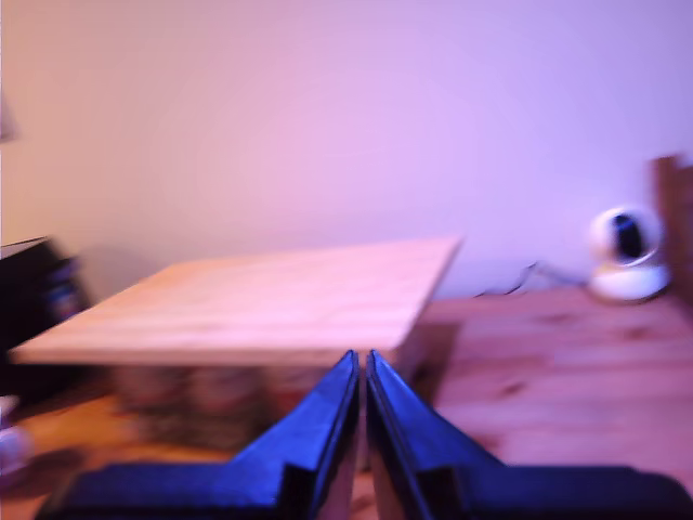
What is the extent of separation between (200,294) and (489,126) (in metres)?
0.445

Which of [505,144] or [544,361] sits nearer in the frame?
[544,361]

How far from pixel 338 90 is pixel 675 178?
0.456 meters

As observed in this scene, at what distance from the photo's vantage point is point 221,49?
74.1 cm

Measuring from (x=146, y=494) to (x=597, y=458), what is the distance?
43.8 cm

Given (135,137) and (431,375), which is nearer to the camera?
(431,375)

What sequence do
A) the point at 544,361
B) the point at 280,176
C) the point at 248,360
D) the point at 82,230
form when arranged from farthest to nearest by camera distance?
the point at 82,230 → the point at 280,176 → the point at 544,361 → the point at 248,360

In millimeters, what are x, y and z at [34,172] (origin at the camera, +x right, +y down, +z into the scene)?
(-596, -163, 926)

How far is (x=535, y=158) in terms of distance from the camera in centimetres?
67.7

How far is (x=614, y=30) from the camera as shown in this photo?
59.9 cm

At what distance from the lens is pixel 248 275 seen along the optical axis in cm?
65.5

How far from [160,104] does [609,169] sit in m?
0.680

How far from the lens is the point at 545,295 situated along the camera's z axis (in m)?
0.717

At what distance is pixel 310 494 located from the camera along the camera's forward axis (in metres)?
0.069

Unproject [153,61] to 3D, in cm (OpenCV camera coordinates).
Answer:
(-31.4, -31.3, 77.8)

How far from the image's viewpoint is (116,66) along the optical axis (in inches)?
31.46

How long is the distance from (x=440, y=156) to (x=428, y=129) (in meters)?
0.042

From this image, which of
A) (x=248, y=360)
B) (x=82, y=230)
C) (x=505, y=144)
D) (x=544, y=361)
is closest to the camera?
(x=248, y=360)

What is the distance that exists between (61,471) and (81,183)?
53.7 cm

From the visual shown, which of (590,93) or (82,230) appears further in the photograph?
(82,230)

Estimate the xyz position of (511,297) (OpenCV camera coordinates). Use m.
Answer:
(0.237, 0.056, 0.737)

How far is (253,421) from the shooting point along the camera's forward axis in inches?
19.61

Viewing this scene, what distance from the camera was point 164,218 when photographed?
0.885 meters
